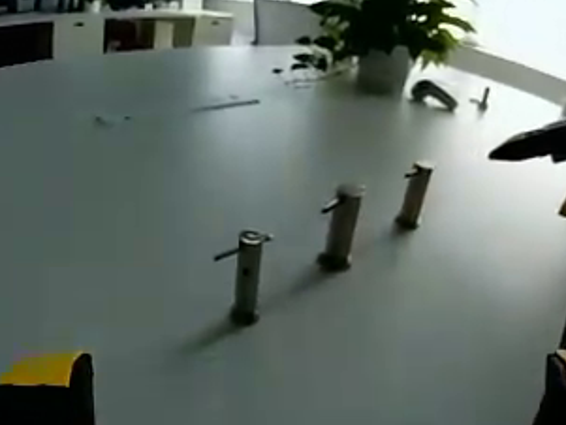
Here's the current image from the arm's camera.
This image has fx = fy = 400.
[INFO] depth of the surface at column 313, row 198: 408 mm
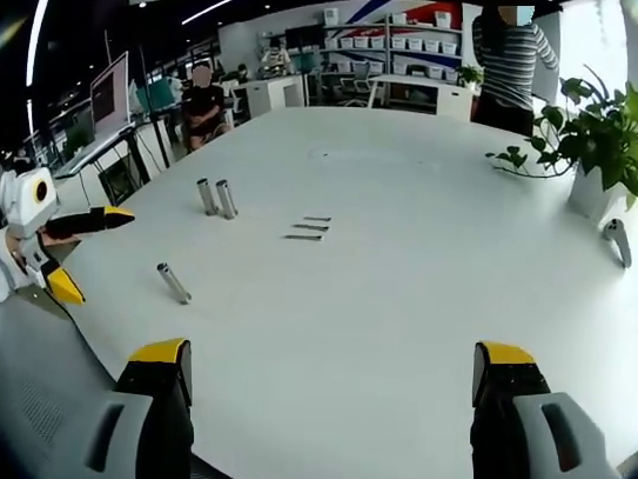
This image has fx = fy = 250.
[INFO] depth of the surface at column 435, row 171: 476 mm
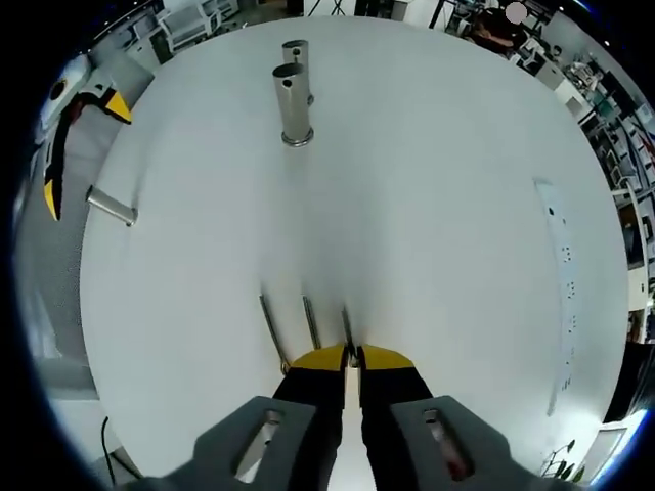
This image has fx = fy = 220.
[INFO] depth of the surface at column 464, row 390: 116 mm
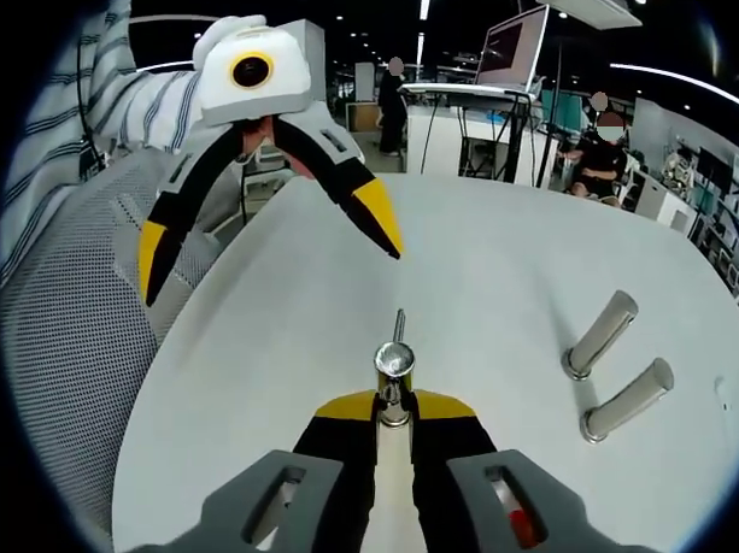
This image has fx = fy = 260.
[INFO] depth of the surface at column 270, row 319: 174 mm
